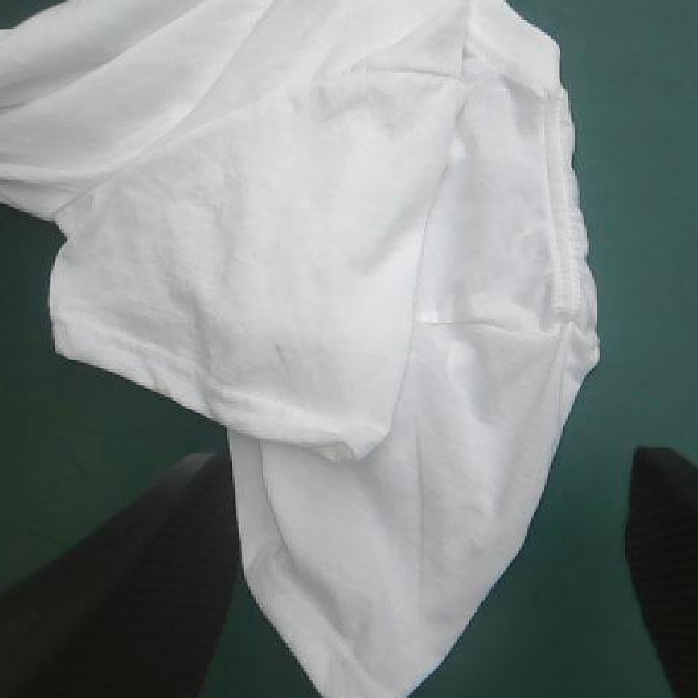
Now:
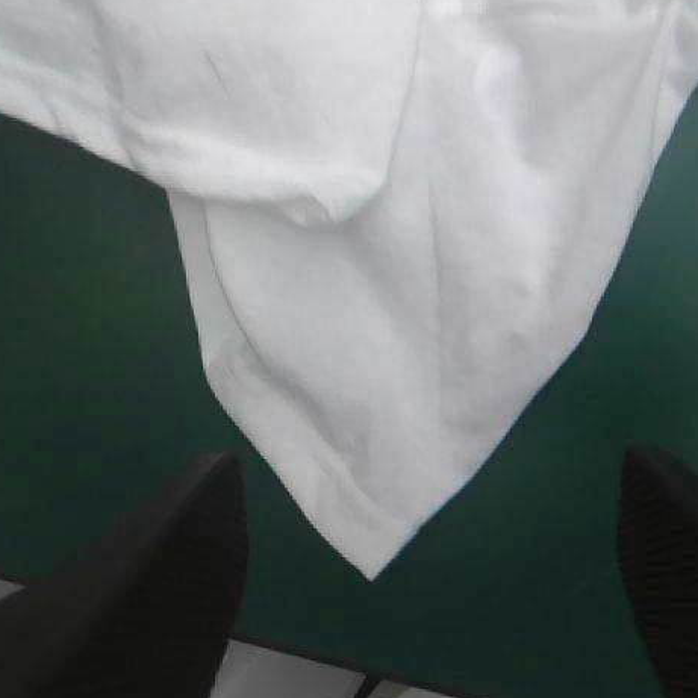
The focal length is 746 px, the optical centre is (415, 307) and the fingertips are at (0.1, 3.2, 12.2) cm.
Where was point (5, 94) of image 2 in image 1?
[118, 360]
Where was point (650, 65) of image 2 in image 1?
[556, 361]
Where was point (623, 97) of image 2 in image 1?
[541, 381]
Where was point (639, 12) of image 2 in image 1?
[548, 328]
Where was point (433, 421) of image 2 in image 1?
[415, 613]
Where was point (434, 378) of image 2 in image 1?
[416, 578]
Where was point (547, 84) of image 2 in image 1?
[493, 370]
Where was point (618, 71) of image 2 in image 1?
[537, 364]
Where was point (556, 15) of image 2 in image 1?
[497, 327]
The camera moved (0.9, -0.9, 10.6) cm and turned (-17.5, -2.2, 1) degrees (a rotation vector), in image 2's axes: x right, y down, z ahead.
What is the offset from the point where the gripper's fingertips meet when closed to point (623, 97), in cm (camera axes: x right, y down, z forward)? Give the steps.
In image 1: (541, 381)
Lens distortion: small
Without the rotation = (541, 381) rotated by (17.5, 2.2, -1) degrees = (573, 148)
Parallax in y = 148 - 97 = 51 px
Pixels from centre = 148 - 307 = -159 px
Depth = (focal length * move down - pixels from centre * move ahead) / parallax = (746 * (-0.9) - (-159) * 10.6) / 51 = (-671.4 - (-1685.4)) / 51 = 1014 / 51 = 19.9 cm
Right of the camera = (x - centre x) * depth / focal length = (623 - 415) * 19.9 / 746 = 5.5 cm
Down from the camera = (y - centre y) * depth / focal length = (97 - 307) * 19.9 / 746 = -5.6 cm
Offset = (right, down, depth) - fingertips = (5.5, -5.6, 19.9) - (0.1, 3.2, 12.2) = (5.4, -8.8, 7.7) cm
If I closed now, would that point be between the fingertips? no
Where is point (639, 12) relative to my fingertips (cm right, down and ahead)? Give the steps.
In image 1: (548, 328)
Lens distortion: small
Without the rotation = (548, 328) rotated by (17.5, 2.2, -1) degrees = (582, 91)
Parallax in y = 91 - 12 = 79 px
Pixels from centre = 91 - 307 = -216 px
Depth = (focal length * move down - pixels from centre * move ahead) / parallax = (746 * (-0.9) - (-216) * 10.6) / 79 = (-671.4 - (-2289.6)) / 79 = 1618.2 / 79 = 20.5 cm
Right of the camera = (x - centre x) * depth / focal length = (639 - 415) * 20.5 / 746 = 6.2 cm
Down from the camera = (y - centre y) * depth / focal length = (12 - 307) * 20.5 / 746 = -8.1 cm
Offset = (right, down, depth) - fingertips = (6.2, -8.1, 20.5) - (0.1, 3.2, 12.2) = (6.1, -11.3, 8.3) cm
If I closed now, would that point be between the fingertips? no
